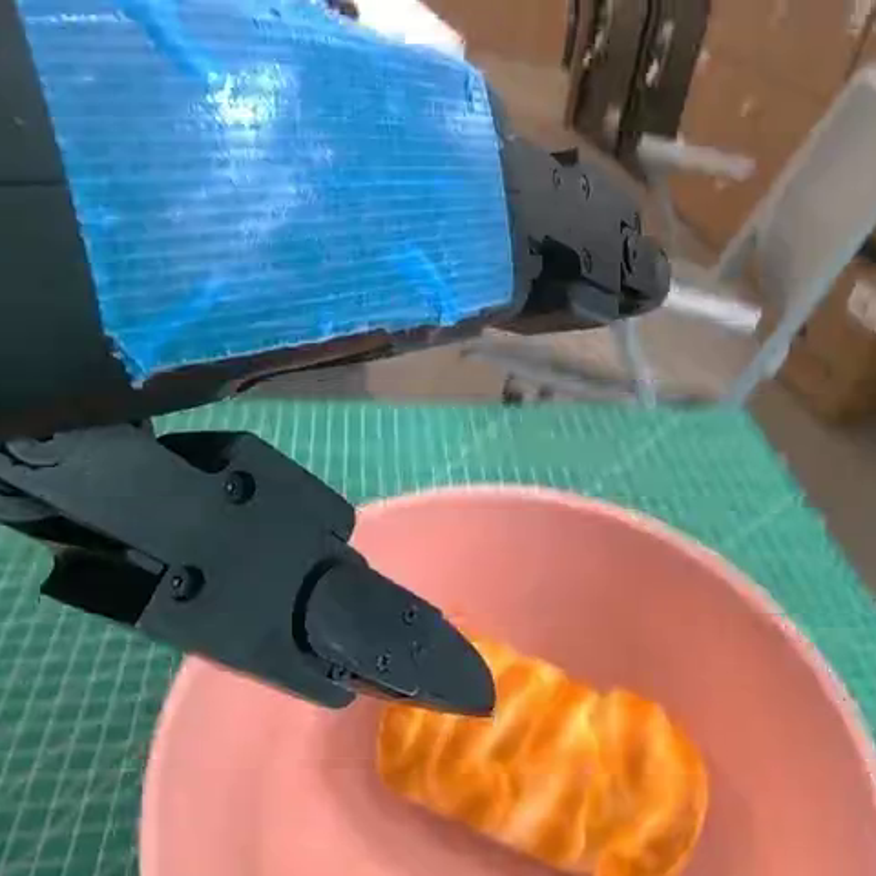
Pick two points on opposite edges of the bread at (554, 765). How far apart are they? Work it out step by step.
Actual span ≈ 10.8 cm
Endpoints: (392, 704), (703, 821)
Span in pixels = √((703 − 392)² + (821 − 704)²) = 332 px
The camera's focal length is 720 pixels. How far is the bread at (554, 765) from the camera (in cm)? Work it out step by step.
Depth = focal length × actual span ÷ span in pixels = 720 × 10.8 ÷ 332 = 23.4 cm
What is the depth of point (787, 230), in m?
1.08
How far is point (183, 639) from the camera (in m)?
0.08
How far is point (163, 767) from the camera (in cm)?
17.2
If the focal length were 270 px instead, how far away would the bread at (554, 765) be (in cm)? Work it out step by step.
Depth = focal length × actual span ÷ span in pixels = 270 × 10.8 ÷ 332 = 8.8 cm
